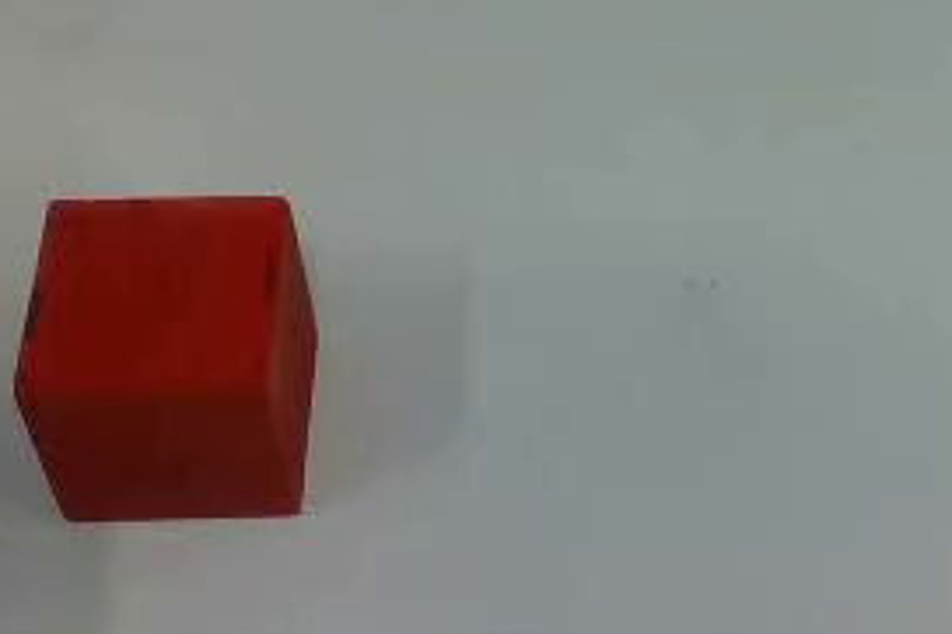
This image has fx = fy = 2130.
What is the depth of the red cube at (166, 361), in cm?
44.2
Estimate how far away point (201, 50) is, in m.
0.53
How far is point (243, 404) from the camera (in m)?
0.41
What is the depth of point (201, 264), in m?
0.42
